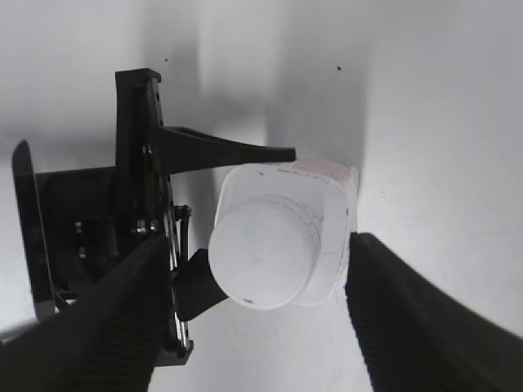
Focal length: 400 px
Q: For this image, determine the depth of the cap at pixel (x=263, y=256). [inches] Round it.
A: Roughly 6 inches.
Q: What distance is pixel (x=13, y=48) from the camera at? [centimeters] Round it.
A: It's about 31 centimeters away.
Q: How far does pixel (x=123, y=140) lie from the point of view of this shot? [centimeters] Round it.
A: It's about 20 centimeters away.
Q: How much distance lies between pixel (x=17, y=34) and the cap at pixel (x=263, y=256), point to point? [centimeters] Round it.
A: My estimate is 29 centimeters.
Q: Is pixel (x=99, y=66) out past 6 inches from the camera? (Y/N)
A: Y
